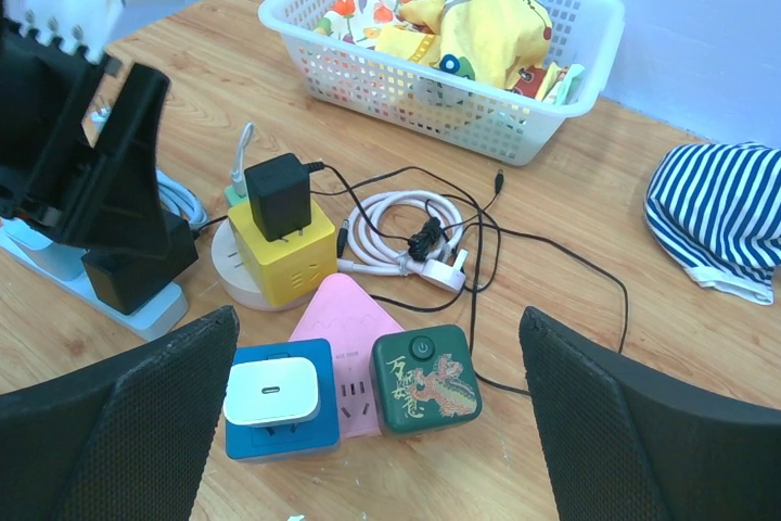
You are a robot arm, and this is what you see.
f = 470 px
Measured at the fingertips, my distance to the plug at x=446, y=276 is 23.4cm.
The horizontal offset in the image from the tool tip to the white charger at x=273, y=393 is 5.0cm left.
Compared with the jaws, the green cube at x=424, y=377 is off to the right.
From the fingertips, the distance to the pink block at x=344, y=319 comes to 19.2cm.
